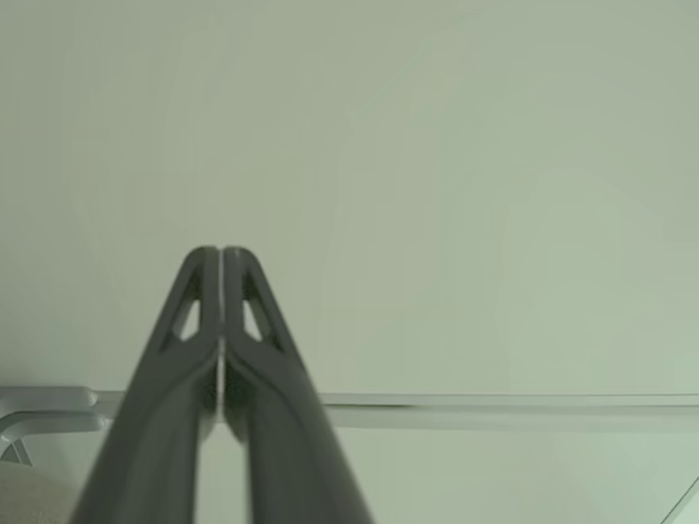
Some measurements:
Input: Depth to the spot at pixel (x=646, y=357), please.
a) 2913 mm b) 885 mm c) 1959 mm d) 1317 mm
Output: b) 885 mm
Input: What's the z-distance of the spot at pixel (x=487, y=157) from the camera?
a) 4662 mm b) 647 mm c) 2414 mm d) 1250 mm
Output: b) 647 mm
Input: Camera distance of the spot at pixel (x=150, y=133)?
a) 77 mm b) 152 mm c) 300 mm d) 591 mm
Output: d) 591 mm
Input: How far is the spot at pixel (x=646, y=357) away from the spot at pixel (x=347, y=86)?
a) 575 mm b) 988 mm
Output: a) 575 mm
